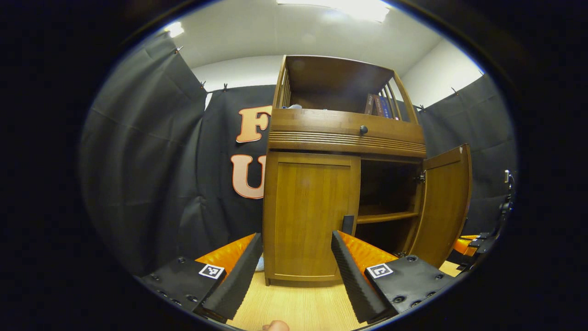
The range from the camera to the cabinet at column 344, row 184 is 391mm.
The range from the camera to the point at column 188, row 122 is 756mm.
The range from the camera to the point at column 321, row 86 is 765mm.
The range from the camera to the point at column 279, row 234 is 385mm.
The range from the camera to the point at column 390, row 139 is 391mm.
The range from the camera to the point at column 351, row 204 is 380mm.
